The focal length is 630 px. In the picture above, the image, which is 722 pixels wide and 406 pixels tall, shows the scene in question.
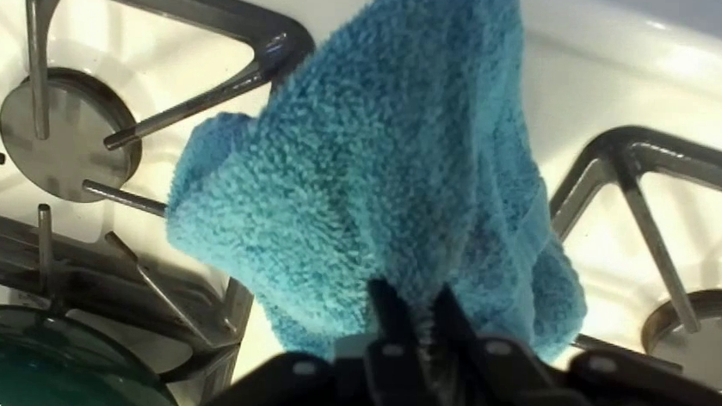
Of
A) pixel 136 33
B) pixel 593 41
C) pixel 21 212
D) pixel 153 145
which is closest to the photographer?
pixel 593 41

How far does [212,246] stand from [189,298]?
0.875 feet

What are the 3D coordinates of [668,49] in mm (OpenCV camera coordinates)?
(131, -65, 292)

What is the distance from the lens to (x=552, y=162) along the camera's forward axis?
0.33m

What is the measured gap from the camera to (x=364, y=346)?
5.45 inches

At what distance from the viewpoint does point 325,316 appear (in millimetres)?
164

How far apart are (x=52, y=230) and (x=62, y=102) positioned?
0.356 ft

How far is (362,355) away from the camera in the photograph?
127 mm

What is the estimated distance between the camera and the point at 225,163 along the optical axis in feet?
0.54

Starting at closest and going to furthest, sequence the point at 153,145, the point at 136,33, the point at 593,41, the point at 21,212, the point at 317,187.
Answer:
the point at 317,187, the point at 593,41, the point at 136,33, the point at 153,145, the point at 21,212

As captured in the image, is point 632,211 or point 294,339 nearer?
point 294,339

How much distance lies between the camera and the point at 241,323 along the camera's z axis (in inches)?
16.96

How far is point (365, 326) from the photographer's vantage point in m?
0.16

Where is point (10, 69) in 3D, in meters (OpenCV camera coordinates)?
(-0.199, -0.077, 0.348)

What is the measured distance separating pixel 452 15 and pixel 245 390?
11.3 centimetres

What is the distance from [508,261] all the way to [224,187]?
0.08 metres

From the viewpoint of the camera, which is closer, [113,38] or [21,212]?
[113,38]

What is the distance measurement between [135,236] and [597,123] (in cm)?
27.9

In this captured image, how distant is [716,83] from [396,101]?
20.1cm

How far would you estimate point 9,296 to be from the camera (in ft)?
1.44

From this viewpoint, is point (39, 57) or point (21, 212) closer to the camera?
point (39, 57)

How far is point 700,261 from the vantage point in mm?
374

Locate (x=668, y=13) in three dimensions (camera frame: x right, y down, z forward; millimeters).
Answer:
(129, -80, 290)
